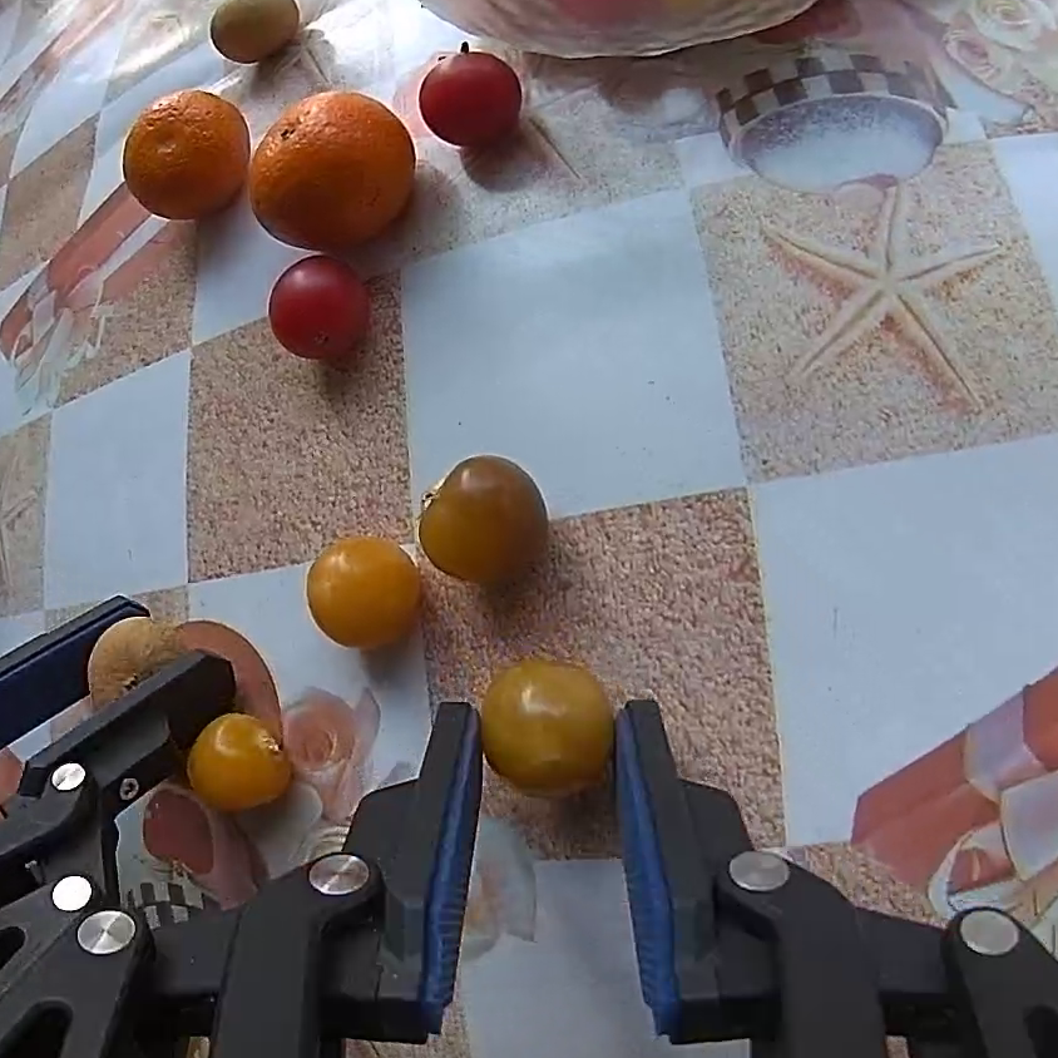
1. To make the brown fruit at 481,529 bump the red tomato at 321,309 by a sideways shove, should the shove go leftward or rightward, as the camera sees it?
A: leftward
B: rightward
A: leftward
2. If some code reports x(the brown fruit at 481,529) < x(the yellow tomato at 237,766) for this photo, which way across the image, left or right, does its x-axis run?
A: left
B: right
A: left
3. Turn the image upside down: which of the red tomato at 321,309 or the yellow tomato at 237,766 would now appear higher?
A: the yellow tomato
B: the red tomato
A: the yellow tomato
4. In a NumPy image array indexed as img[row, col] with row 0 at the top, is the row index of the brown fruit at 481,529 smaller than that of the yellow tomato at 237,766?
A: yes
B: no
A: yes
